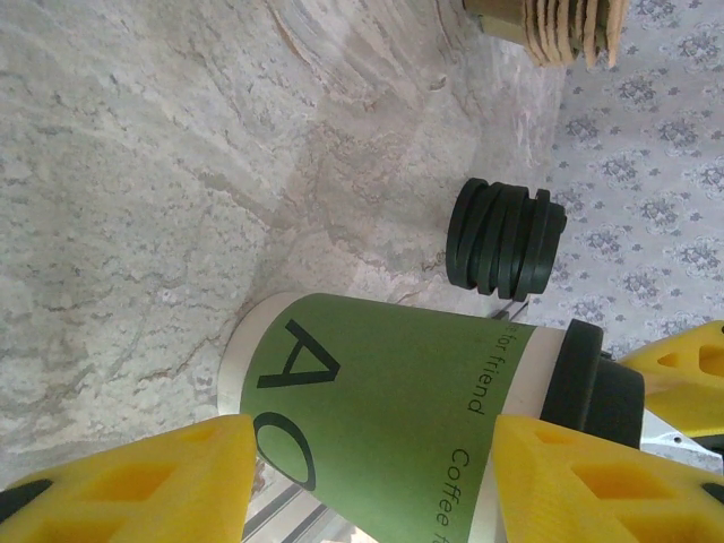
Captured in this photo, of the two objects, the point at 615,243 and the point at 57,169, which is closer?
the point at 57,169

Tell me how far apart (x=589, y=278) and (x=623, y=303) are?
0.207ft

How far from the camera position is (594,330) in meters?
0.119

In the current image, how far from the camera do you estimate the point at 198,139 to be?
12.7 centimetres

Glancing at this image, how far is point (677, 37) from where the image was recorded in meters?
0.630

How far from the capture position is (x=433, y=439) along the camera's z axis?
4.18 inches

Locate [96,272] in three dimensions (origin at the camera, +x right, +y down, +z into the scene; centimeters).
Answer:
(-6.8, 0.0, 11.0)

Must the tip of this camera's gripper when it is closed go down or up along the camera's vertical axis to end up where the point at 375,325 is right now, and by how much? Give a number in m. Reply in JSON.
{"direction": "up", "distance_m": 0.019}

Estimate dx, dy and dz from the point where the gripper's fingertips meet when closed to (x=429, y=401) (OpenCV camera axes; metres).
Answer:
(0.014, -0.003, 0.018)

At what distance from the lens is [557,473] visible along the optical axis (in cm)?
6.5

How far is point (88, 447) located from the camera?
117mm

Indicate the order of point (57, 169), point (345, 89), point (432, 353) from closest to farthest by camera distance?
point (57, 169) → point (432, 353) → point (345, 89)

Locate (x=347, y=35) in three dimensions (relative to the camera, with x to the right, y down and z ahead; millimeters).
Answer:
(-8, -96, 178)

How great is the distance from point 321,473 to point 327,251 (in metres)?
0.098

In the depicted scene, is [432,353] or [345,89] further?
[345,89]

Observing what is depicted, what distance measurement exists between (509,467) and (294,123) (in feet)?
0.431

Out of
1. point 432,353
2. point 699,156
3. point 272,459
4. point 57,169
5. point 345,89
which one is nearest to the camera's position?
point 57,169

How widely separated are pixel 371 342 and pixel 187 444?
0.064 m

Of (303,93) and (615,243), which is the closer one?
(303,93)

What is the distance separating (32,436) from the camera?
10.4 centimetres

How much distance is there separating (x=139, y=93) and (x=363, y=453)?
0.107 m

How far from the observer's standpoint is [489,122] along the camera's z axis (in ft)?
1.210

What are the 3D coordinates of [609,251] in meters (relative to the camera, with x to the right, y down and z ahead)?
(0.387, -0.033, 0.706)

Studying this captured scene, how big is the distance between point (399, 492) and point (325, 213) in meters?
0.117

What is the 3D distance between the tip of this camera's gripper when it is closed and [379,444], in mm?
22

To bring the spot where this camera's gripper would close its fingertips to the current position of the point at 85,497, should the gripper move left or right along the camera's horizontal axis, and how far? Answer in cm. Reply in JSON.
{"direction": "left", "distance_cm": 4.1}

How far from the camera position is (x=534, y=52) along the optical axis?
0.265 metres
